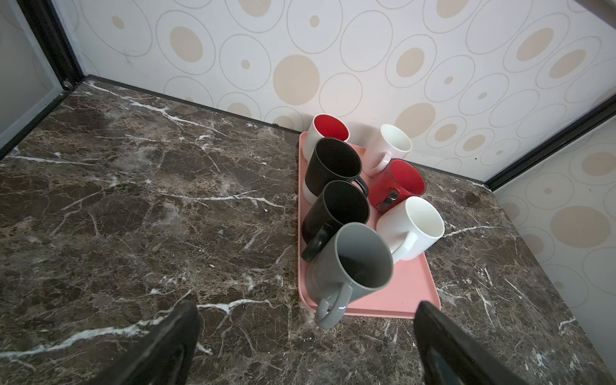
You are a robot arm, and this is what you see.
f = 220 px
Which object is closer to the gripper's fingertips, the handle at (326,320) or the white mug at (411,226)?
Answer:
handle
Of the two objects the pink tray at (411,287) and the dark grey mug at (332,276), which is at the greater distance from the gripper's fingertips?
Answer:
pink tray
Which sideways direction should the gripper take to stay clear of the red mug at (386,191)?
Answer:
left
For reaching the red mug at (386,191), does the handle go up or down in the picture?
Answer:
up
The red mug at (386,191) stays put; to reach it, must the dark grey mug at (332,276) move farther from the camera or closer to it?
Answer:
farther
